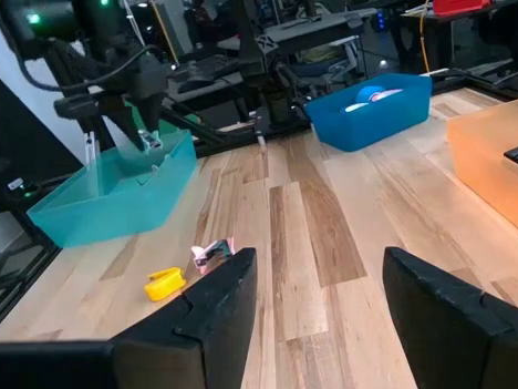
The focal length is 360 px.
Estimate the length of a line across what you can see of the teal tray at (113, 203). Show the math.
True span ≈ 25.5 cm
Edge pixels: (28, 216), (193, 172)
Span in pixels = √((193 − 28)² + (216 − 172)²) = 171 px
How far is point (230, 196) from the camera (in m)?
0.54
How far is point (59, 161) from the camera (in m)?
3.06
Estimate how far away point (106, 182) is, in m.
0.69
